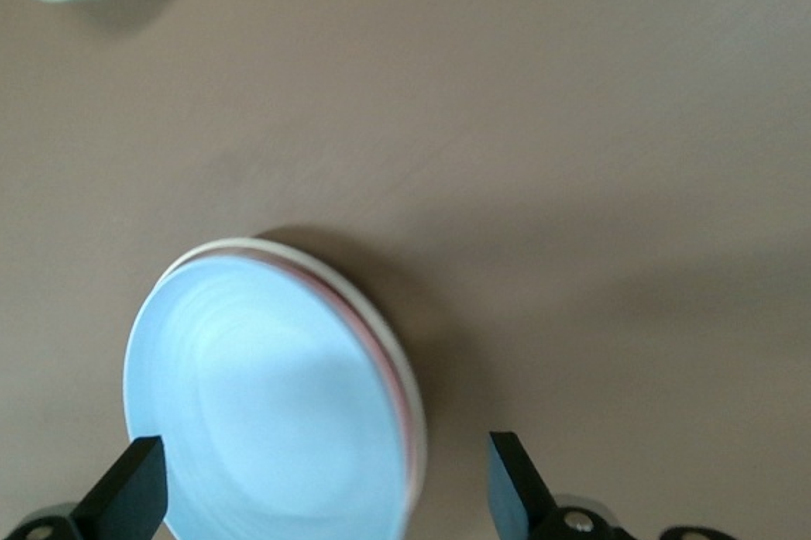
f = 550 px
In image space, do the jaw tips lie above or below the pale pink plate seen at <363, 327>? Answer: The jaw tips appear below the pale pink plate seen at <363, 327> in the photo.
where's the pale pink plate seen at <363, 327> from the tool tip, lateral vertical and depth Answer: Approximately 12 mm to the right, 7 mm up and 104 mm forward.
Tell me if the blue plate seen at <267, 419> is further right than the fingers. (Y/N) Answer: N
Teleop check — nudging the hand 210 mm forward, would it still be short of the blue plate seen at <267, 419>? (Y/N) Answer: N
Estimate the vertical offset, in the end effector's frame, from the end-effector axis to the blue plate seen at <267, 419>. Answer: The up/down offset of the blue plate seen at <267, 419> from the tool axis, in the gripper's frame, is 54 mm down.
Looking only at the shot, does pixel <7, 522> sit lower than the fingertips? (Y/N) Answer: Y.
